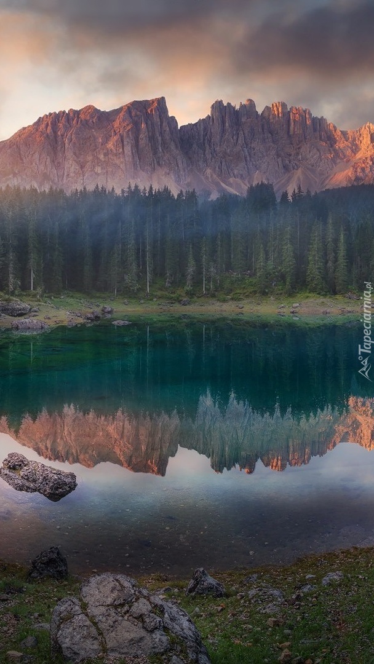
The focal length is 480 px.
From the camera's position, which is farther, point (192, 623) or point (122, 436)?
point (122, 436)

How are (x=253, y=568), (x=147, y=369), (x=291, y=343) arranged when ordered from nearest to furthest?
(x=253, y=568) < (x=147, y=369) < (x=291, y=343)

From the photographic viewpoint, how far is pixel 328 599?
12.4 meters

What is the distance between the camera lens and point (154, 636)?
361 inches

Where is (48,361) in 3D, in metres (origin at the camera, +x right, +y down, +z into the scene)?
(-15.96, 3.45, 54.94)

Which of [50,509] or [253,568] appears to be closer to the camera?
[253,568]

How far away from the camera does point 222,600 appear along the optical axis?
522 inches

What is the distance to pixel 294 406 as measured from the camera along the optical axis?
38.0 meters

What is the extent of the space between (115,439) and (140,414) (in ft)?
19.0

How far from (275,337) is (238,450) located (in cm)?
5331

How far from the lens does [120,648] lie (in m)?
8.85

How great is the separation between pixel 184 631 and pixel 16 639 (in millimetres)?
3683

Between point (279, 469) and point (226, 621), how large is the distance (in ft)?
43.7

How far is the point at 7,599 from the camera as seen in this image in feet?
41.0

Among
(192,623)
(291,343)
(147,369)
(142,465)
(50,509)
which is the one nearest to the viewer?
(192,623)

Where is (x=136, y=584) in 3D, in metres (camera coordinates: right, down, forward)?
(-1.11, 5.54, 10.43)

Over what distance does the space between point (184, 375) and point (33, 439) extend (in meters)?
23.1

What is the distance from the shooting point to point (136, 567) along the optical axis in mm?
15836

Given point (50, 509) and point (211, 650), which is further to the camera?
point (50, 509)

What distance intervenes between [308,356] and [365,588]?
51.0 metres

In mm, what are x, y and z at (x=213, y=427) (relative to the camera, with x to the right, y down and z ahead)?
(1757, 6430, 31953)

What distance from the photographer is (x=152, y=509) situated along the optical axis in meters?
19.8

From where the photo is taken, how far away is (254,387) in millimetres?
44812
